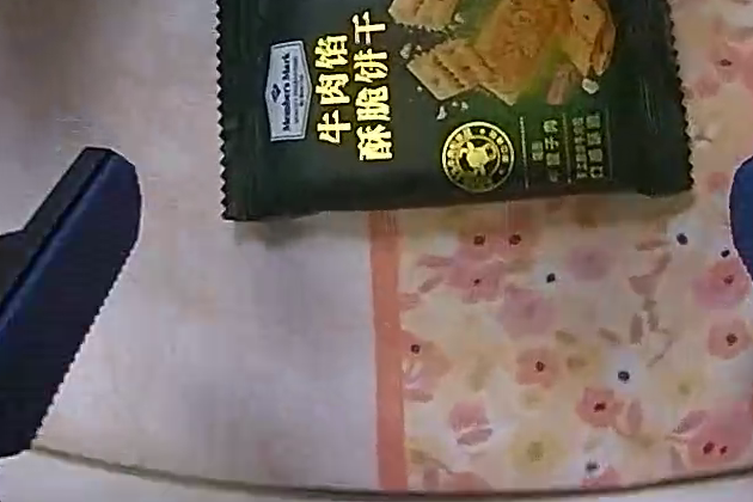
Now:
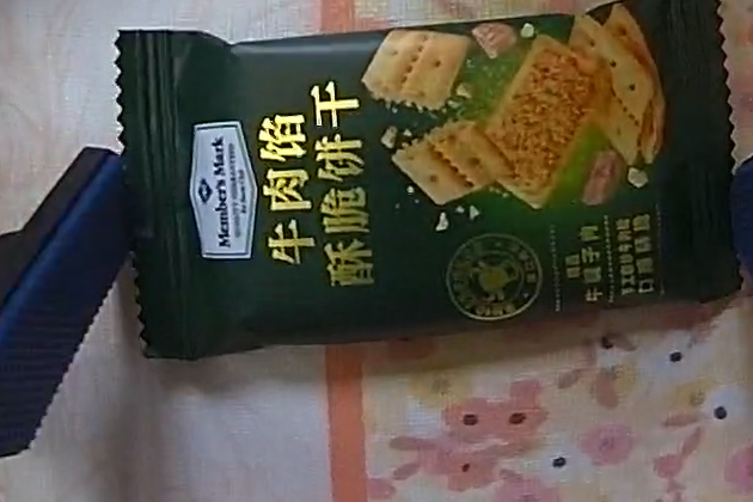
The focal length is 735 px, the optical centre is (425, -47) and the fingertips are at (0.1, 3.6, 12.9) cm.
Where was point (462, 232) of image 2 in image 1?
[455, 120]
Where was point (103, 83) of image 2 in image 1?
[206, 15]
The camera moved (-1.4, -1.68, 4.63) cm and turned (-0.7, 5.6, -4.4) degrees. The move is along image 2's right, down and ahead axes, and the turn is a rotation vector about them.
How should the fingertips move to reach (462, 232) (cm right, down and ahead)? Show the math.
Same point in image 1: (455, 120)
Lens distortion: too large to triangulate
Depth by eye ≈ 10.6 cm
Right of the camera ≈ 0.6 cm
Down from the camera ≈ 4.2 cm
From the fingertips = (right, down, depth) - fingertips = (0.6, 4.2, 10.6) - (0.1, 3.6, 12.9) = (0.5, 0.6, -2.3) cm
Would the fingertips close on that exact spot? yes
